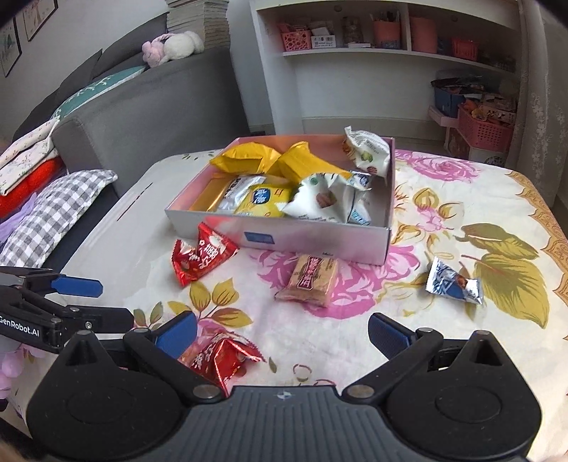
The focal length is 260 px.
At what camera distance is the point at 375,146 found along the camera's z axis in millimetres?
295

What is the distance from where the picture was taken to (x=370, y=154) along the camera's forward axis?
30.6 centimetres

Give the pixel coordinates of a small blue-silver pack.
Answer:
(454, 283)

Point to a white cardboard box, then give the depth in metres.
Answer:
[320,242], 0.243 metres

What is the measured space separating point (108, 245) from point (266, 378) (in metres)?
0.327

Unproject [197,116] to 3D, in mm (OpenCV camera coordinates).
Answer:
(-302, -464, 791)

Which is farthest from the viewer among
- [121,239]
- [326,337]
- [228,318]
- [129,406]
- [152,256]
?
[121,239]

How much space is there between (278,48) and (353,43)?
0.920 feet

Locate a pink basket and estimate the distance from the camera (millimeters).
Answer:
(486, 132), 629 millimeters

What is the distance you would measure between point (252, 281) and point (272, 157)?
19.3cm

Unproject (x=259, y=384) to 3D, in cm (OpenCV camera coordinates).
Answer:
(-2.0, 10.3, 18.5)

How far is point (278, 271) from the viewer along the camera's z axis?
259 millimetres

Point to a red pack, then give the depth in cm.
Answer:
(202, 258), 25.3 cm

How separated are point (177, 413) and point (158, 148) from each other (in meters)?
0.759

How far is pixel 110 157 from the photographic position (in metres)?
0.494

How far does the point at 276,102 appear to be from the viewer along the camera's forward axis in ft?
2.617

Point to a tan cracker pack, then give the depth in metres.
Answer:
(311, 281), 0.217 metres

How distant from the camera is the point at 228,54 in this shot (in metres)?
0.892

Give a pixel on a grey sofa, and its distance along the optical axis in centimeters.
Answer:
(142, 117), 55.9 centimeters

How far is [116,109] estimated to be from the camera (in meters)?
0.472

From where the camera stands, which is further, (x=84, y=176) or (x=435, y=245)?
(x=84, y=176)

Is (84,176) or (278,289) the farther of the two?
(84,176)

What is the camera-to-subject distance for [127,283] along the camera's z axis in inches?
11.21
